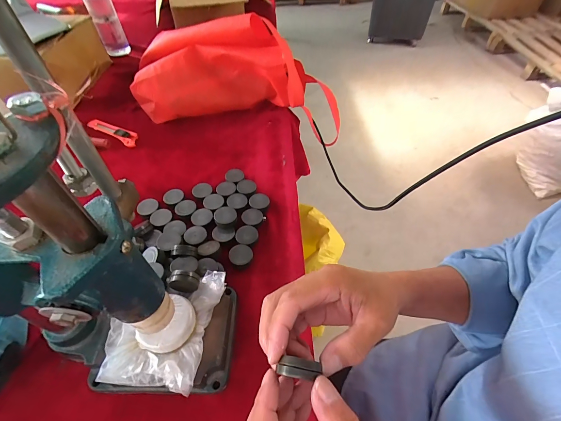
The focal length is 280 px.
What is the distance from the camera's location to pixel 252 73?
0.56 meters

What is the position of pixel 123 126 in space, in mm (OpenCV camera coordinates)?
(-316, -170, 562)

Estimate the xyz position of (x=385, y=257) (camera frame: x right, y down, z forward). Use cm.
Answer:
(44.1, 19.8, 116.7)

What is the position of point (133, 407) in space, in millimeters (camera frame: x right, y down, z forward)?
(-154, 206, 291)

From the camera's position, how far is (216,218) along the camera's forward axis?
41.8cm

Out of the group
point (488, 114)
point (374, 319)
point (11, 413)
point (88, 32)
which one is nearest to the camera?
point (374, 319)

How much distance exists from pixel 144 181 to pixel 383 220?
1061mm

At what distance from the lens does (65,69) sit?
576 mm

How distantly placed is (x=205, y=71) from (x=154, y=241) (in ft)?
1.20

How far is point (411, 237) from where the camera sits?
122.8 cm

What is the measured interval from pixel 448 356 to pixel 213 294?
0.34 m

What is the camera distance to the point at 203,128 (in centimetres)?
55.7

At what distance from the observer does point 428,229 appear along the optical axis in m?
1.25

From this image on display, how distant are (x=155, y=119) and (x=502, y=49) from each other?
8.807 ft

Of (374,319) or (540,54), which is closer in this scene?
(374,319)

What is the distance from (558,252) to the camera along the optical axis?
0.23m

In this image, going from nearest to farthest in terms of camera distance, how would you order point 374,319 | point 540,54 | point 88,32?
point 374,319 → point 88,32 → point 540,54

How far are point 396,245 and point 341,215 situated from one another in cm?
26.7

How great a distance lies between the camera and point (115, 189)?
0.770 ft

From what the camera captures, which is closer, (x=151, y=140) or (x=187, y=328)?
(x=187, y=328)

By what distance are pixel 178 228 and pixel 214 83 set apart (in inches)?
13.06

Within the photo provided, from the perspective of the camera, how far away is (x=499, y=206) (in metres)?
1.30
